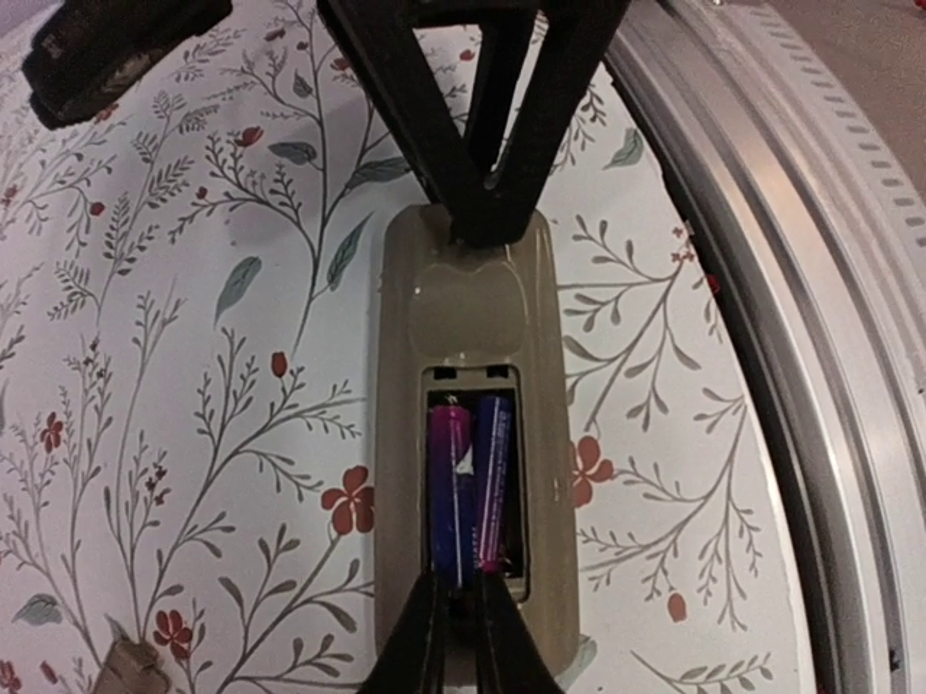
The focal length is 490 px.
| the purple-wrapped battery at pixel (452, 480) width across (centimetres) | 1 |
| the purple-wrapped battery at pixel (452, 480) z distance from camera (centimetres) | 11 |
